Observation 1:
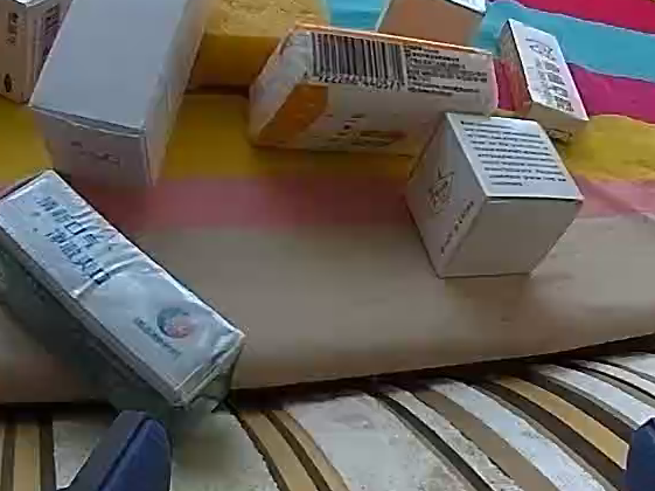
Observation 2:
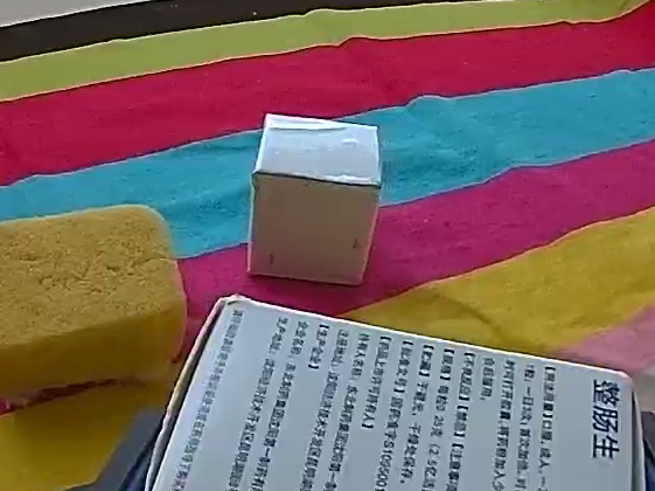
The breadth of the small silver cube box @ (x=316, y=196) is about 4.0 cm.
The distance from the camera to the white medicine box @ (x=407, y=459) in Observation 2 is 9.3 cm.
